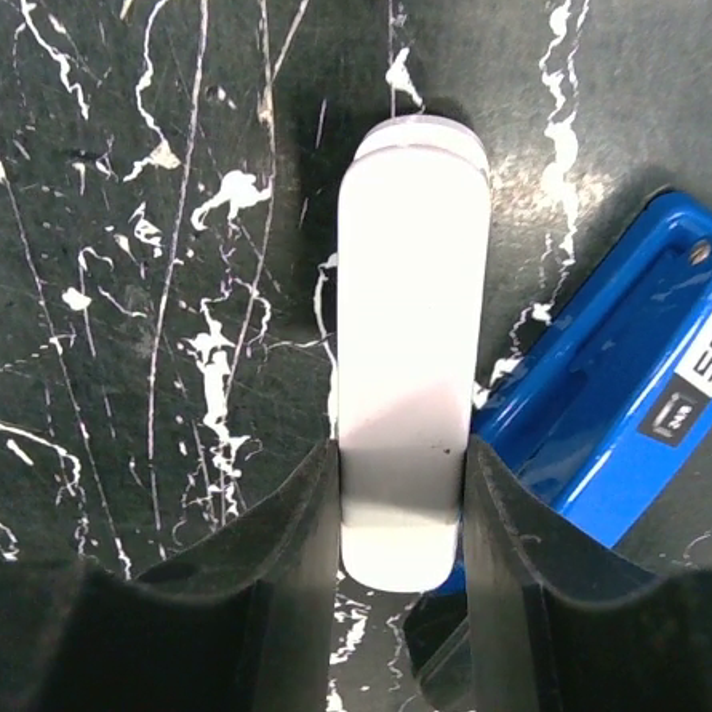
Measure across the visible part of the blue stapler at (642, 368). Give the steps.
Actual size ≈ 4.8 cm
Edge pixels: (566, 304), (710, 424)
Size in the image = √((710 − 566)² + (424 − 304)²) = 187 px
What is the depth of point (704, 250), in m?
0.138
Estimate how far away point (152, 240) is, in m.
0.158
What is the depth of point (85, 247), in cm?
15.8
